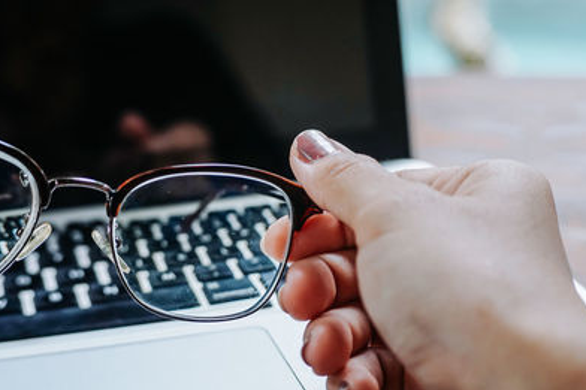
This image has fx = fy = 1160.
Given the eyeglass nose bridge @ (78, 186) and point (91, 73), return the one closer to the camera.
That would be the eyeglass nose bridge @ (78, 186).
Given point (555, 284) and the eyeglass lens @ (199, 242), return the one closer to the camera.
That would be point (555, 284).
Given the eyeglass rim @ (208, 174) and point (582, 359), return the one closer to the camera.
That would be point (582, 359).
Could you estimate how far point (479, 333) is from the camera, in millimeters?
The camera is 273 mm from point (479, 333).
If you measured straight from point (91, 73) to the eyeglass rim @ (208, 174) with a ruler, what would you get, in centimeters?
Around 10.5 cm, point to point.
